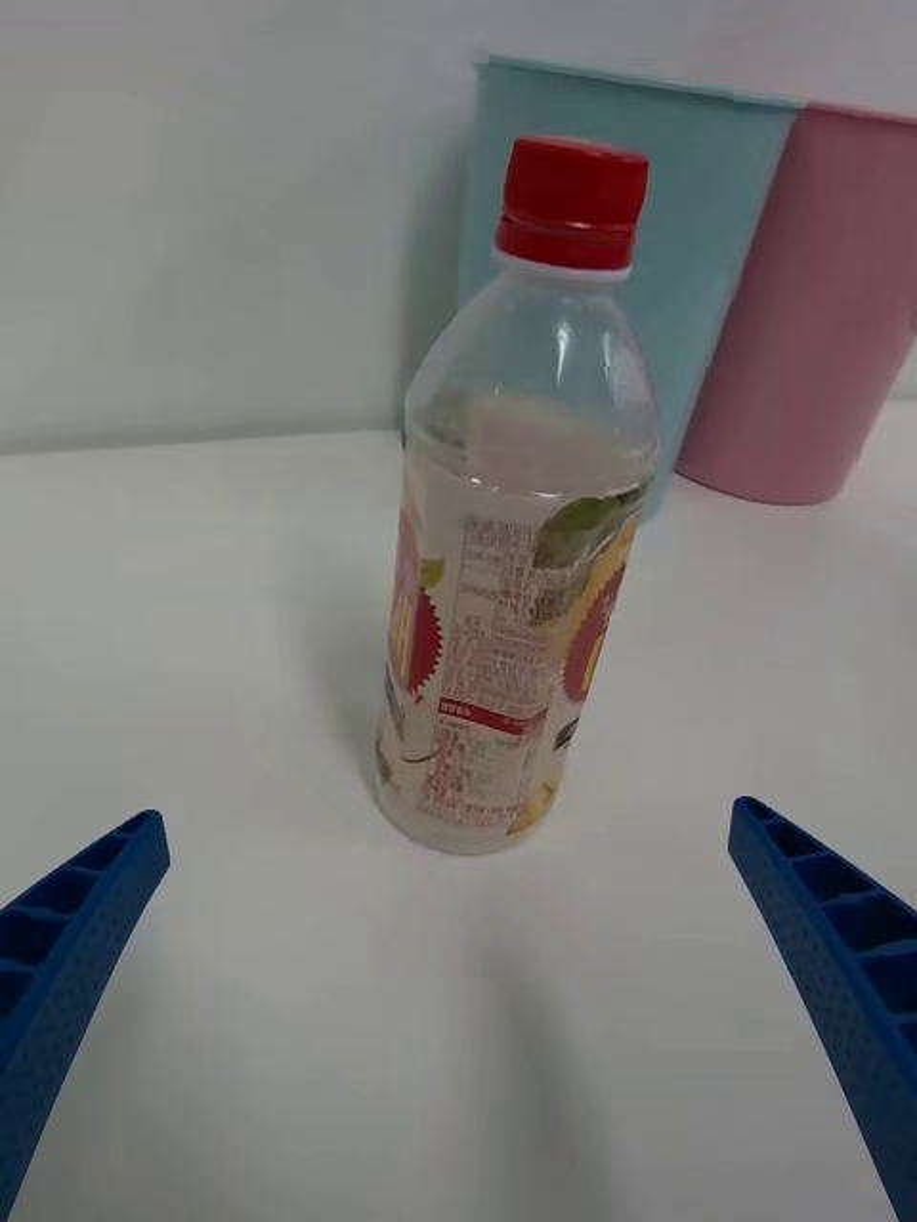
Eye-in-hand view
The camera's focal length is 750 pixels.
Operator: Please, the length of the bottle? Report lengths in cm. Just the number.
Robot: 20.2
Operator: Width of the bottle please. Report lengths in cm. Just the number.
Robot: 6.3
Operator: Depth reading at the bottle? Report lengths in cm. Just the number.
Robot: 18.6
